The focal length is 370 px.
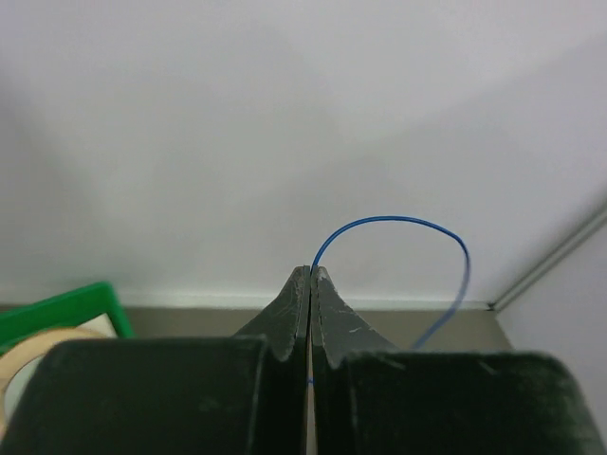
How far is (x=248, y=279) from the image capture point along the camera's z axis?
742mm

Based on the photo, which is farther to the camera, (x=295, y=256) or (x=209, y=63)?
(x=295, y=256)

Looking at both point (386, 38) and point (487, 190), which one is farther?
point (487, 190)

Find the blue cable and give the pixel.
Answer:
[396, 218]

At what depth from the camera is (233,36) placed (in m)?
0.42

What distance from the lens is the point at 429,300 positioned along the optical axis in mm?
929

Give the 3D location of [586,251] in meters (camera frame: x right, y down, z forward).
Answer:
(0.599, 0.051, 0.789)

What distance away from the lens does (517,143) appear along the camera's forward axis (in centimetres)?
60.7

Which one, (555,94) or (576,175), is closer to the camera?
(555,94)

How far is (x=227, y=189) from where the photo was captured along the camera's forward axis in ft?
1.88

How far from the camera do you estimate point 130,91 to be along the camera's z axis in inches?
17.42

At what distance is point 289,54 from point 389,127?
183 mm

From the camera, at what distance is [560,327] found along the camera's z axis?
32.58 inches

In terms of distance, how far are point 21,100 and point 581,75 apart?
74.4cm

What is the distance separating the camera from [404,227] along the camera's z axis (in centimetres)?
71.2

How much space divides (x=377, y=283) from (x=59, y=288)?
2.076 ft

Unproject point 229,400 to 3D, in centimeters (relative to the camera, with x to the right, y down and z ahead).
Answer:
(-0.7, 1.5, 3.1)

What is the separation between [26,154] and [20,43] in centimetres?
14.6
